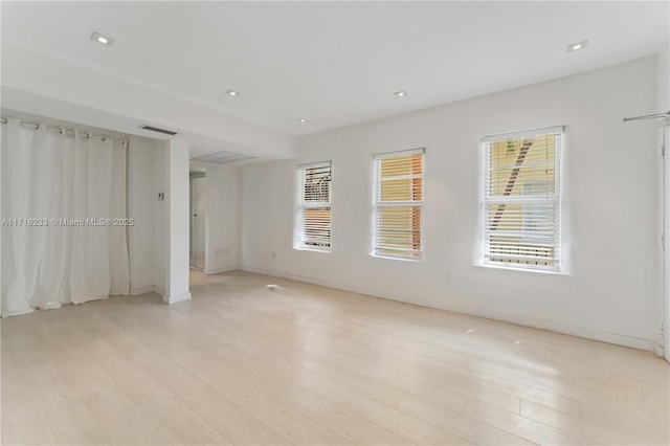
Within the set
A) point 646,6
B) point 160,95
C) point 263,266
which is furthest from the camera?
point 263,266

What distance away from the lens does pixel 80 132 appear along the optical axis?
13.8 feet

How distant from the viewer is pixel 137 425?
175 centimetres

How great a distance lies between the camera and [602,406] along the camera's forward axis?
1952 millimetres

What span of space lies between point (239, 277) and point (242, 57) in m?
4.29

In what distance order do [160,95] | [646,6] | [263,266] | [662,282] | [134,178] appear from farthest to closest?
[263,266] > [134,178] > [160,95] > [662,282] > [646,6]

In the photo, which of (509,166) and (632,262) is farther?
(509,166)

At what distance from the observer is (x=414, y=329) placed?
329 centimetres

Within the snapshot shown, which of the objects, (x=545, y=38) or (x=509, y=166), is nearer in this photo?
(x=545, y=38)

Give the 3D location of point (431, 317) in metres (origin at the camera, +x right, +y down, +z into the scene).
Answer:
(1.21, 1.18, 3.66)

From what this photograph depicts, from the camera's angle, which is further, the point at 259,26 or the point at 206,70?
the point at 206,70

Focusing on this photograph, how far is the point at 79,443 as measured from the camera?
5.32ft

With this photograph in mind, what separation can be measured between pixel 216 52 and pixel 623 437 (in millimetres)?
4010

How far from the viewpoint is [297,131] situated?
206 inches

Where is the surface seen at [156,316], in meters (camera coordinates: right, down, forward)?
(-2.21, 1.16, 3.64)

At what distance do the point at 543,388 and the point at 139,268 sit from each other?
5389 mm

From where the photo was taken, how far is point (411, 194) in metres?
4.34

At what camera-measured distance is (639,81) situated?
2783mm

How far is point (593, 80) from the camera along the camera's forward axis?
2988mm

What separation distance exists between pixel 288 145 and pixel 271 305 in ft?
9.41

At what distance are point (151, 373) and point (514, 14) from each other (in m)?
3.89

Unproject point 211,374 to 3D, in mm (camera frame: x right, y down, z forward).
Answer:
(-976, 1200, 2330)

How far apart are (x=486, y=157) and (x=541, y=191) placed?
0.73 m
